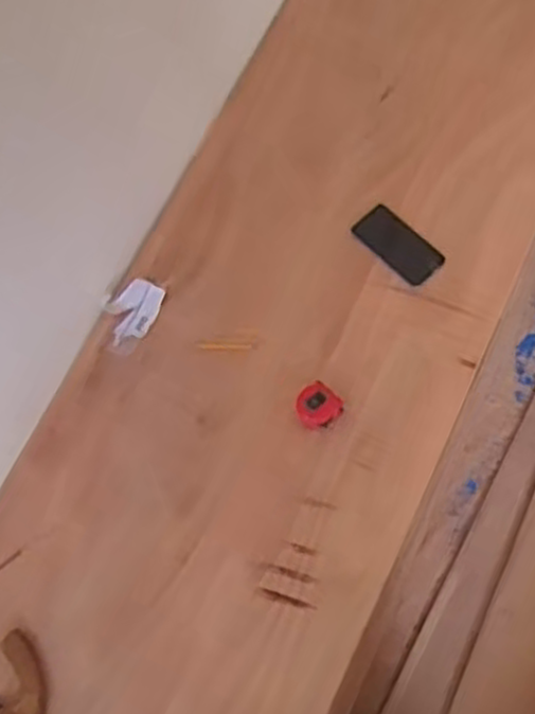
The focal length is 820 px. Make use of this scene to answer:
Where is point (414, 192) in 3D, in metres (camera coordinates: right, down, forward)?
(0.242, -0.268, 1.338)

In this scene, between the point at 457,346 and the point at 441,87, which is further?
the point at 441,87

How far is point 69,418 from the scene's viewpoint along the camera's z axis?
126.9cm

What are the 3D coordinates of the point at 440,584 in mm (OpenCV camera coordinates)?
(297, 392, 1368)

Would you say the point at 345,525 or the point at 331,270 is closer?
the point at 345,525

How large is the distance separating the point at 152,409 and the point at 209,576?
0.882ft

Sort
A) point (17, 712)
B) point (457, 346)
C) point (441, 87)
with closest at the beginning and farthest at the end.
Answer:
point (17, 712) → point (457, 346) → point (441, 87)

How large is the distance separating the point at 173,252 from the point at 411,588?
2.287 ft

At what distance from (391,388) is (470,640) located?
0.461 meters

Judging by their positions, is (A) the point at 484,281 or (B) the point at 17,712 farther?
(A) the point at 484,281

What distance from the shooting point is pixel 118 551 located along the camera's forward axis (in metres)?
1.194

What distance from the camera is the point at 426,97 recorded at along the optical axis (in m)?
1.390

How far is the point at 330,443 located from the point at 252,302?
0.865 ft

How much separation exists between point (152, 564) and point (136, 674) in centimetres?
15.2

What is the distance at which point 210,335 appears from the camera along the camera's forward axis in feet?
4.246

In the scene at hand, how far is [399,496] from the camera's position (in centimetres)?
116.5

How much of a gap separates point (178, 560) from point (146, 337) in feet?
1.170

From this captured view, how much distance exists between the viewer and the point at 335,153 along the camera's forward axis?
4.516 ft

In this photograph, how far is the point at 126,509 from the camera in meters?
1.212

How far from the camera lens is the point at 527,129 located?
1330mm

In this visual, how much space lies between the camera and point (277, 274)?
1.308 meters

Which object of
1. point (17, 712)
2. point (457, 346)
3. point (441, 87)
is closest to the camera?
point (17, 712)

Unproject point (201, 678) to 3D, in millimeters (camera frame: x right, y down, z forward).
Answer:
(-91, 446, 1113)
